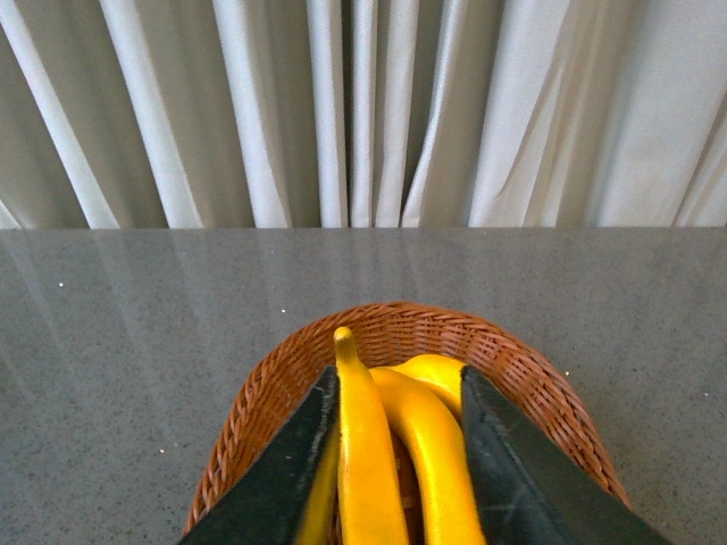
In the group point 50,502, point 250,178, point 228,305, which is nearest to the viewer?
point 50,502

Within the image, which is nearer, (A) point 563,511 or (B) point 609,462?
(A) point 563,511

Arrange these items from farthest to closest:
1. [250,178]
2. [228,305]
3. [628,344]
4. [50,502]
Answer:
1. [250,178]
2. [228,305]
3. [628,344]
4. [50,502]

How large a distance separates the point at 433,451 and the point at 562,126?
465 mm

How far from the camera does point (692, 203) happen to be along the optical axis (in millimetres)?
625

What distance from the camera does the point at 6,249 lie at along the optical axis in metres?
0.633

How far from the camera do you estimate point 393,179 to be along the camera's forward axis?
61.7 centimetres

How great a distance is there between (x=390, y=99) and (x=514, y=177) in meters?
0.196

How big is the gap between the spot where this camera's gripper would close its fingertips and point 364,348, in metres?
0.297

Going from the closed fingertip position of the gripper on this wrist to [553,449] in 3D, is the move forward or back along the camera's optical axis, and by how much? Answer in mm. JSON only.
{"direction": "back", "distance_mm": 28}

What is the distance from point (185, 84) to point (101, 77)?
117 mm

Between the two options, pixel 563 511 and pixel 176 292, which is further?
pixel 176 292

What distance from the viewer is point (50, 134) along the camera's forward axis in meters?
0.619

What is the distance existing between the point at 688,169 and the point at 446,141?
1.040ft

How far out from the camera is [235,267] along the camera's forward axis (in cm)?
58.5

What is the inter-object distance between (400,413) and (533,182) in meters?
0.411

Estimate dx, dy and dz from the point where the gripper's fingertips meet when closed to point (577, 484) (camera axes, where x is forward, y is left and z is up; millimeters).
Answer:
(-35, -23, -8)

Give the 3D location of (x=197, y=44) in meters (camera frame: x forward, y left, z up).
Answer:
(0.567, 0.210, 0.294)

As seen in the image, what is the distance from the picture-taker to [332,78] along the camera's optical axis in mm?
542

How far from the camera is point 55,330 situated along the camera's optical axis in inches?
18.97

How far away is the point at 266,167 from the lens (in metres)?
0.620

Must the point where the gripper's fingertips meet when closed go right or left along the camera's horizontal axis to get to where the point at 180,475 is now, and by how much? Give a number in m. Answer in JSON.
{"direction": "left", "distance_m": 0.147}

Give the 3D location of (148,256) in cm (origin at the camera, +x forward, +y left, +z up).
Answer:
(61.4, 29.3, 2.9)

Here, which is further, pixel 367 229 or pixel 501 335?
pixel 367 229

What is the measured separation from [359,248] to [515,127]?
0.819 ft

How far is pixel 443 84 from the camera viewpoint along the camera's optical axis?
0.534m

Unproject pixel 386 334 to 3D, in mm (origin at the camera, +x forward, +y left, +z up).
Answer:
(395, -20, -50)
